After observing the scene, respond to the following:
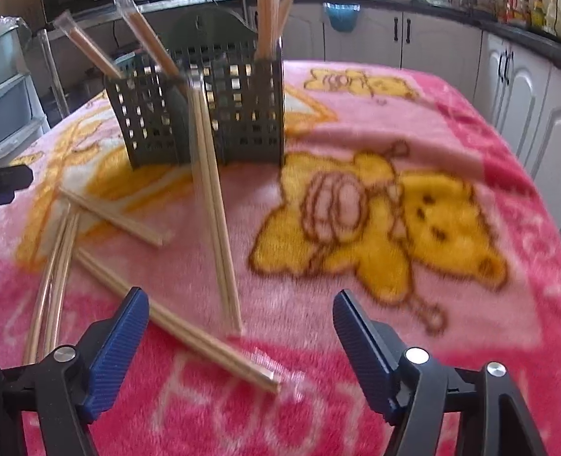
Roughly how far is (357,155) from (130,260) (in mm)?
245

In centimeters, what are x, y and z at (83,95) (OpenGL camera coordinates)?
(-78.5, 54.1, -95.2)

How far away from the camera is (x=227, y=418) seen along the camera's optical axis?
132mm

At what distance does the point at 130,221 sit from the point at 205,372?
0.154m

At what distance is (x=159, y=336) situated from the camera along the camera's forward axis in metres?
0.166

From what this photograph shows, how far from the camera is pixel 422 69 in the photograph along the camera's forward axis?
125.1 cm

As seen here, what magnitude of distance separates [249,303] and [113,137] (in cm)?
34.7

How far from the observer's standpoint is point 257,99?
25.7 centimetres

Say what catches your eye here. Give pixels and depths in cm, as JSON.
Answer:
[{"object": "dark perforated utensil holder", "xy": [248, 107], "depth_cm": 26.3}, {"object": "pink blanket-covered table", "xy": [482, 336], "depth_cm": 15.5}]

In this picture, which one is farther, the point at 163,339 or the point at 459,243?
the point at 459,243

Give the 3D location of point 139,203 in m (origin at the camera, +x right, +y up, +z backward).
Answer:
(-0.132, 0.023, -0.263)

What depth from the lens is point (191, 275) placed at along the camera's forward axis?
202mm

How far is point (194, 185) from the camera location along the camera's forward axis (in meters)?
0.281

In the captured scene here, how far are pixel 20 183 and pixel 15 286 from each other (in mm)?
106

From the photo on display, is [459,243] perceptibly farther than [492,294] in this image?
Yes

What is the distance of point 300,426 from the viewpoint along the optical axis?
0.423ft

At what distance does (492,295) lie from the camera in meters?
0.176

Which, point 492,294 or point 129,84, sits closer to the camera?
point 492,294
